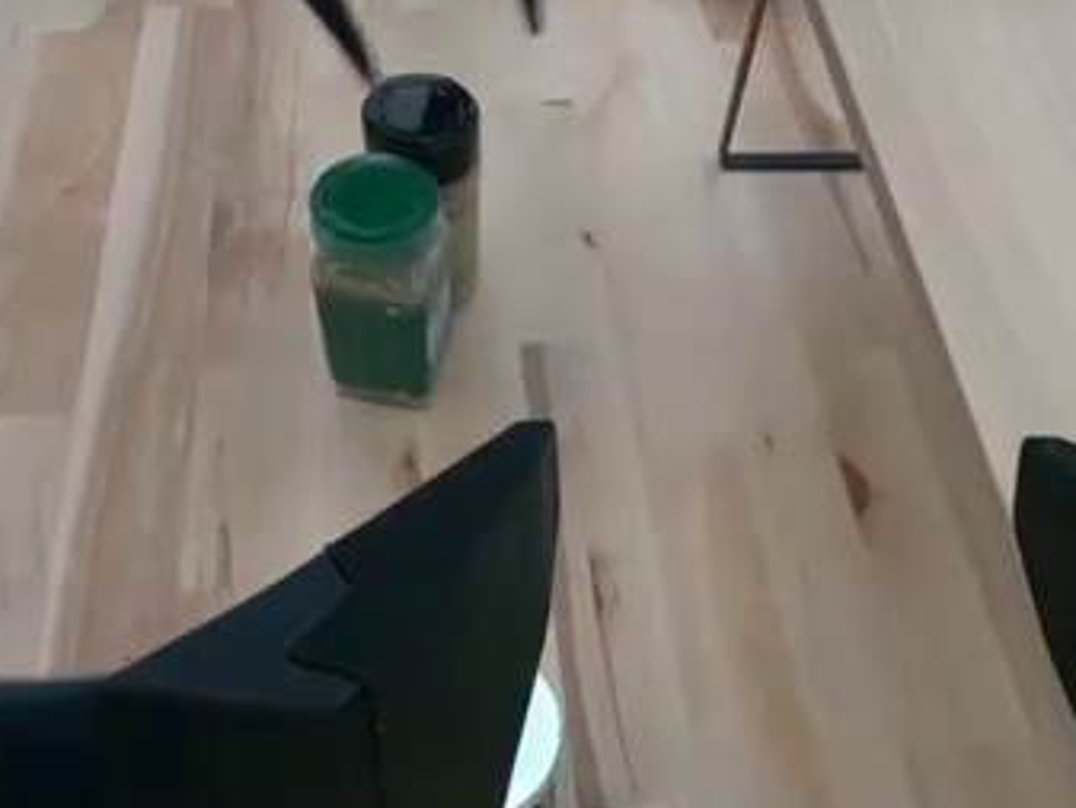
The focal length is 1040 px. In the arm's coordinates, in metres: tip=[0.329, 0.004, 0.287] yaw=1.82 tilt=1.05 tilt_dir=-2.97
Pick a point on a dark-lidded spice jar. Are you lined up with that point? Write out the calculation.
Dark-lidded spice jar: at (378, 205)
Going straight down, the gripper lands: below the image
Offset right in the image ≈ -0.099 m
Offset up in the image ≈ 0.200 m
Image right, in the arm's axes = (cos(yaw), sin(yaw)) = (cos(1.82), sin(1.82)) = (-0.247, 0.969)
Image up, in the arm's axes = (-sin(yaw), cos(yaw)) = (-0.969, -0.247)
Move = offset right × image right + offset up × image up = -0.099 × (-0.247, 0.969) + 0.200 × (-0.969, -0.247) = (-0.169, -0.145) m
Target = tip + move = (0.329, 0.004) + (-0.169, -0.145) = (0.160, -0.141) m
Distance to move = √((-0.169)² + (-0.145)²) = 0.223 m
Lined up (within 0.02 m)? 0.223 ≥ 0.02, so no
